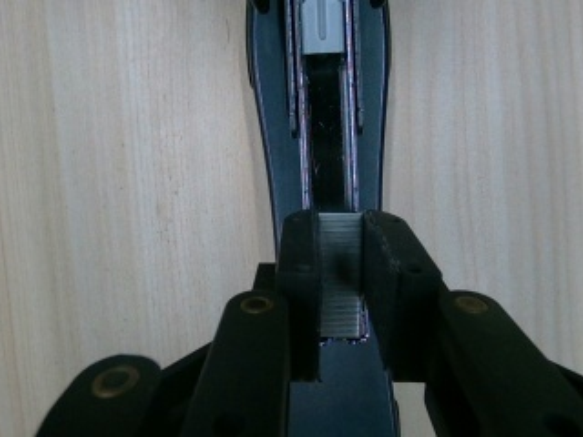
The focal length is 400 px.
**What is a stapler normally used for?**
Fastening papers together

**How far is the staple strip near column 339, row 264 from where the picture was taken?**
approx. 0.109 metres

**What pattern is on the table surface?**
Light wood grain

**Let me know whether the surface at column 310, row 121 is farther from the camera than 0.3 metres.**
no

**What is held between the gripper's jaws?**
It is a strip of metal staples.

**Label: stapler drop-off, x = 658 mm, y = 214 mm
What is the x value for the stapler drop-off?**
The x value for the stapler drop-off is 658 mm.

